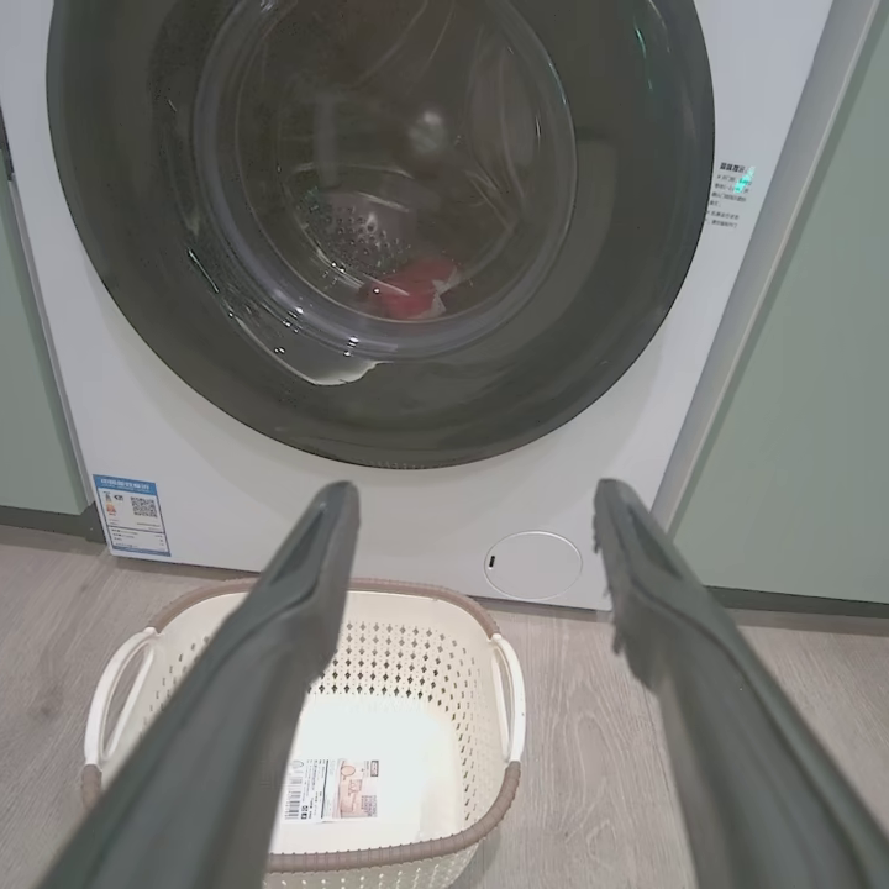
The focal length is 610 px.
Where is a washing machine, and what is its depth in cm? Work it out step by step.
Location: (390, 205)
Endpoints: (40, 303), (725, 303)
Apparent size = 725 - 40 = 685 px
Physical size ≈ 60.9 cm
Depth = focal length × physical size / apparent size = 610 × 60.9 / 685 = 54.2 cm
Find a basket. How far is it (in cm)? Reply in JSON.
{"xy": [413, 711], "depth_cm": 61.4}
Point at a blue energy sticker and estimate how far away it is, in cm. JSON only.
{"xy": [127, 498], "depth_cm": 66.3}
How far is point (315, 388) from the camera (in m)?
0.552
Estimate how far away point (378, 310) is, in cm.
57.4
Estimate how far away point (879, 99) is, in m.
0.449
